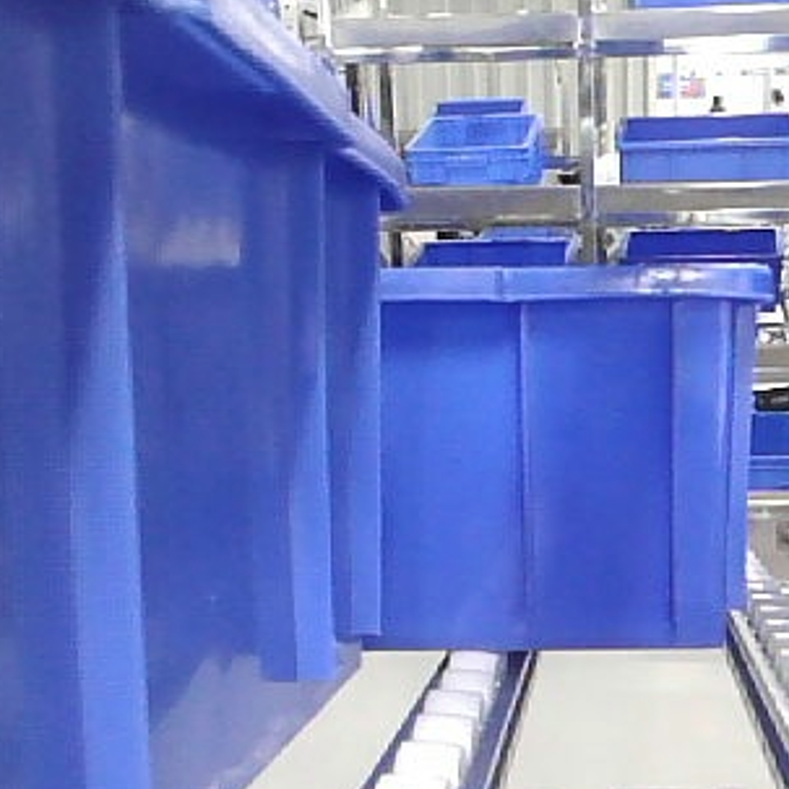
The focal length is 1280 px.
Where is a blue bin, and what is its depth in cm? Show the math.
Location: (568, 404)
Endpoints: (570, 269), (570, 647)
Size in the image = 647 − 269 = 378 px
Actual size ≈ 17.0 cm
Depth = focal length × actual size ÷ size in the image = 1280 × 17.0 ÷ 378 = 57.6 cm
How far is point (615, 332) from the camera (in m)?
0.56
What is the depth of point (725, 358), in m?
0.57
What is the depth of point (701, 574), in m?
0.59
